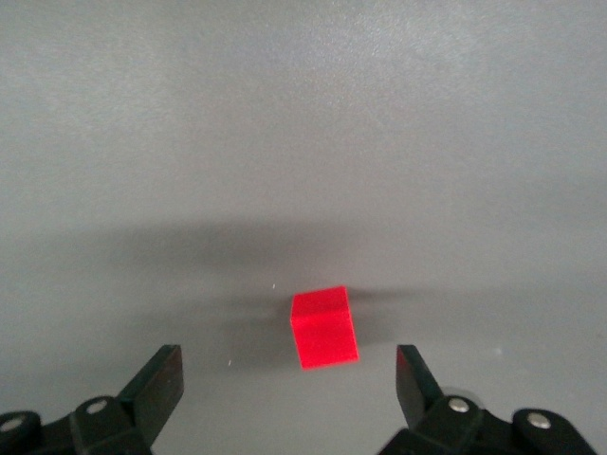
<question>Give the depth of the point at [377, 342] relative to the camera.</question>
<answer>Looks like 25.3 centimeters.</answer>
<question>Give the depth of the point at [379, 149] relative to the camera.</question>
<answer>Looks like 22.2 centimeters.</answer>
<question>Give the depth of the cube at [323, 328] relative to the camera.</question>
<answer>Looks like 20.5 centimeters.</answer>
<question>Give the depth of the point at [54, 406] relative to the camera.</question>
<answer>Looks like 26.6 centimeters.</answer>
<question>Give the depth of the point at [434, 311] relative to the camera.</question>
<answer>Looks like 24.7 centimeters.</answer>
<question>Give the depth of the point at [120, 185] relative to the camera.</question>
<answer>Looks like 22.8 centimeters.</answer>
